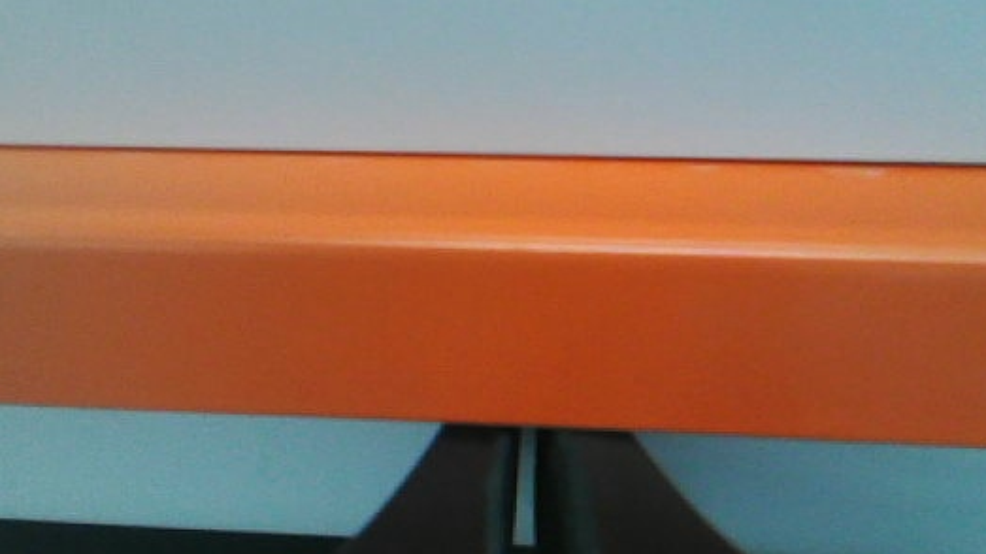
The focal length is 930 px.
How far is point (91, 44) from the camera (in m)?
0.109
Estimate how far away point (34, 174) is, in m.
0.107
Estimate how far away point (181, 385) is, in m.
0.096
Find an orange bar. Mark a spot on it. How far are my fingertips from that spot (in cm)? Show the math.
Where the fingertips would meet: at (536, 430), depth ≈ 12.0 cm
Orange bar: at (528, 323), depth ≈ 9.0 cm
Ahead = object depth - fingertip depth = 9.0 - 12.0 = -3.0 cm
Right of the fingertips ≈ -0.1 cm
Down from the fingertips ≈ -1.8 cm
Straight-line distance = √(ahead² + right² + down²) = √((-3.0)² + (-0.1)² + (-1.8)²) = 3.5 cm
